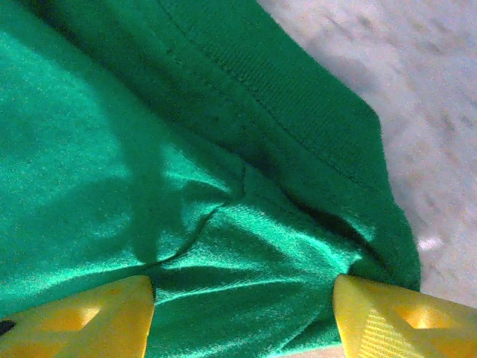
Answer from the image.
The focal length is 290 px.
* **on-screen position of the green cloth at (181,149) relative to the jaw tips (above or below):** above
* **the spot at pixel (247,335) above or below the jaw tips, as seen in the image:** below
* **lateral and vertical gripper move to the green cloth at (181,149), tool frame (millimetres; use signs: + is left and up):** (18, 44)
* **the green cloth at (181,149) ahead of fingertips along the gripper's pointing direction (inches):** 0.4
